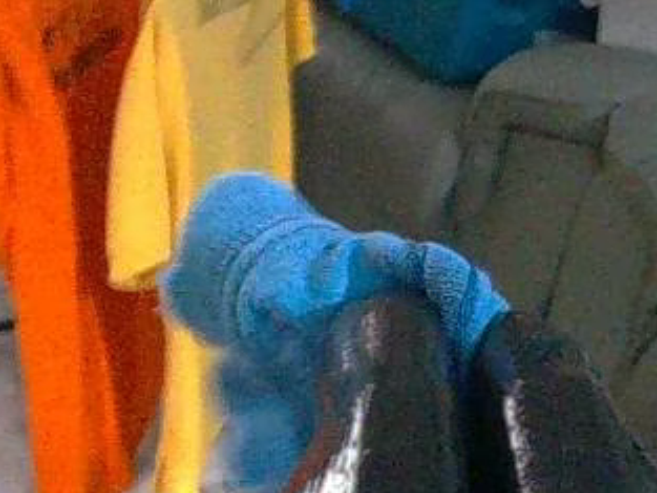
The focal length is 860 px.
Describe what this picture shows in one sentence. A gripper with shiny black fingers holds a bunched-up blue cloth in front of yellow and orange garments, with a grey-green padded-looking object behind on the right.
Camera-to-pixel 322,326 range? 10.0 centimeters
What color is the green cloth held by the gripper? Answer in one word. Blue
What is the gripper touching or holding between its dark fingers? A piece of blue fabric is held in the gripper's dark fingers.
